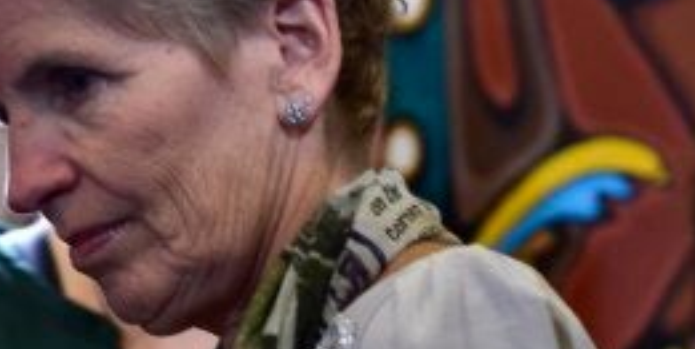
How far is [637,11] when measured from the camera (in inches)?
148

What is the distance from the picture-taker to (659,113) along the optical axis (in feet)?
12.2

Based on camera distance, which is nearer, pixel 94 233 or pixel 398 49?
pixel 94 233

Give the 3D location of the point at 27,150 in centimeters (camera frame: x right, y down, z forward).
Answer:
(-17, -1, 142)

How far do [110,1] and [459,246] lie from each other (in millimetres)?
229

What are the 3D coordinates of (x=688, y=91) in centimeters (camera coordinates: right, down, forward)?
(48, -12, 373)

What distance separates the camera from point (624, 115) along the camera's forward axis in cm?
373

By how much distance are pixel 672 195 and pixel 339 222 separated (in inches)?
94.4

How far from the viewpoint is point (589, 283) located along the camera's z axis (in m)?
3.71

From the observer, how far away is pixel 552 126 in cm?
375

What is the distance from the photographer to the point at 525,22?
3774 mm

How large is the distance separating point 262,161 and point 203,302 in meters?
0.09

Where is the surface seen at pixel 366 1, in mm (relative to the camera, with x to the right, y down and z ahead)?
(10, -93, 1434)

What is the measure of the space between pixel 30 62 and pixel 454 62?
240 cm

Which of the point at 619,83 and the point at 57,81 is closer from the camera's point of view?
the point at 57,81

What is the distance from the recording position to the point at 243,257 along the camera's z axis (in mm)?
1411

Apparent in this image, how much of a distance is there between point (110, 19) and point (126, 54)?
0.8 inches

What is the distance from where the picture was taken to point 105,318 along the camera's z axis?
2.01 meters

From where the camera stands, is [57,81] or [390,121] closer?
[57,81]

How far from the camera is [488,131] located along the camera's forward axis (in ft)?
12.3

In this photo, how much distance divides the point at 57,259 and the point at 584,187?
177 cm
